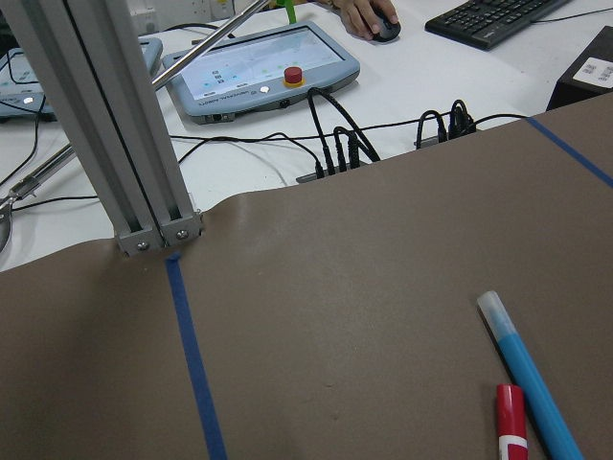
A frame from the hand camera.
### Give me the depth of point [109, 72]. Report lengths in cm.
Approximately 27.3 centimeters.

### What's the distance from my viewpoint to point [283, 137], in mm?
Around 658 millimeters.

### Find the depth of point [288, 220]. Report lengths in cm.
Around 39.6 centimeters.

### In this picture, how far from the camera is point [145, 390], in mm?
Close to 294 millimeters.

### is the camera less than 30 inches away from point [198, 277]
yes

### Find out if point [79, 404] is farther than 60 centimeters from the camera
no

